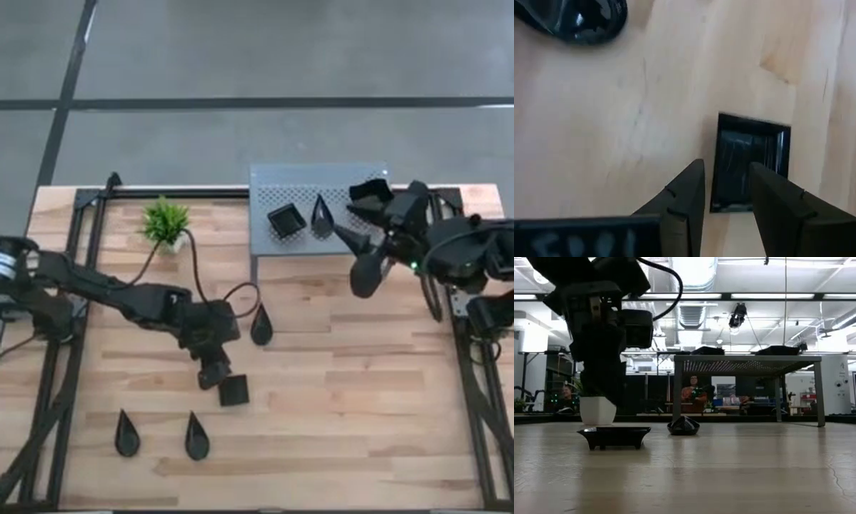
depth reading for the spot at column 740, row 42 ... 17.0 cm
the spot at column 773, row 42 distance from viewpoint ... 18.3 cm
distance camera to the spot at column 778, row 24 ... 18.6 cm
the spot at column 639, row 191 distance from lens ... 13.9 cm
